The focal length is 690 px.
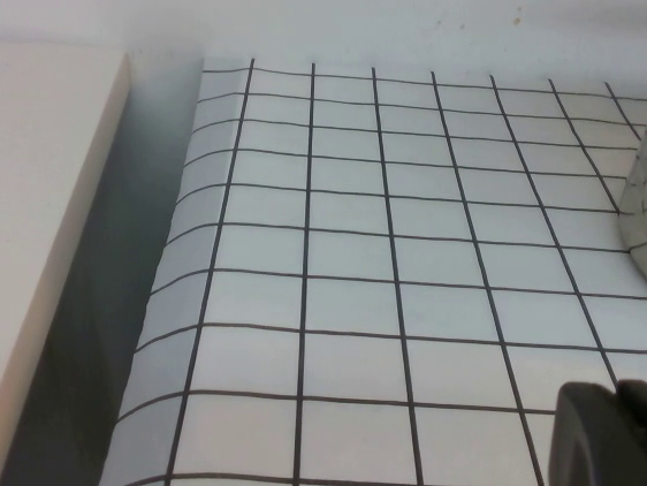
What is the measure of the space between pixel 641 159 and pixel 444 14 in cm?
23.7

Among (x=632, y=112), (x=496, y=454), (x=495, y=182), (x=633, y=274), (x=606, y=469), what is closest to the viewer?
(x=606, y=469)

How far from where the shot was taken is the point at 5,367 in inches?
13.12

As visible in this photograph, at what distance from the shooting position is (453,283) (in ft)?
1.26

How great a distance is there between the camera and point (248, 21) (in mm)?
592

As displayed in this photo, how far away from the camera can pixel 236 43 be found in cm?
60.4

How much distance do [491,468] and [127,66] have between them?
1.549 feet

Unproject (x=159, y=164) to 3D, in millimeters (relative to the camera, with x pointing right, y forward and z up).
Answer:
(-158, 678, 76)

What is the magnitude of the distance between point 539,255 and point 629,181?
0.08 m

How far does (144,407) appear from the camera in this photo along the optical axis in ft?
1.04

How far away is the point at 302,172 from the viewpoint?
46.9 cm

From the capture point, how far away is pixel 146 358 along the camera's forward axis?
0.34 metres

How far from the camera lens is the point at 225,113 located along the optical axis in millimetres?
536

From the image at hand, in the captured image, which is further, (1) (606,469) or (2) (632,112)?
(2) (632,112)

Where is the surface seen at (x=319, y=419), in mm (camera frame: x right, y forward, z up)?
(-2, 305, -78)

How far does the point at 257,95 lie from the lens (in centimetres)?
55.8

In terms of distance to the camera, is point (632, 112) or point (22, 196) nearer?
point (22, 196)

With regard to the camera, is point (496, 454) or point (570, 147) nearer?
point (496, 454)

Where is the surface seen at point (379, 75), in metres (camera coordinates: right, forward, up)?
(0.048, 0.599, 0.144)

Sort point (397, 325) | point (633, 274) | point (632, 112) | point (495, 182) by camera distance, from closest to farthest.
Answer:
1. point (397, 325)
2. point (633, 274)
3. point (495, 182)
4. point (632, 112)

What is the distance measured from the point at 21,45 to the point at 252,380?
0.43m

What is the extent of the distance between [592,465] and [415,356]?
10.04 inches

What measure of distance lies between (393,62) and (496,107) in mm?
103
